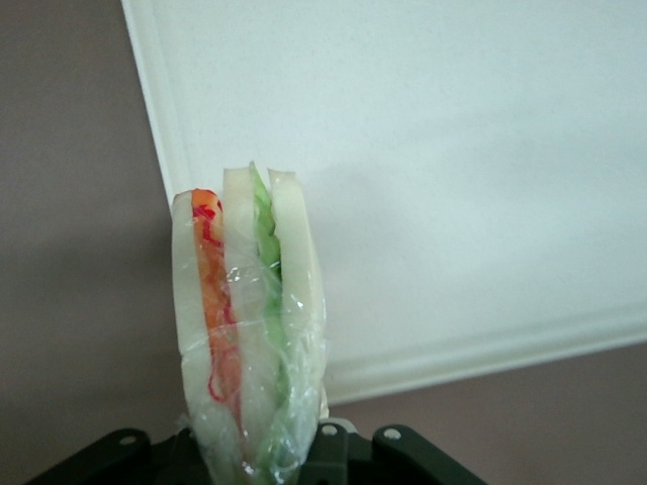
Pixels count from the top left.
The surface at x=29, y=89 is 0 mm above the table.
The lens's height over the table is 213 mm.
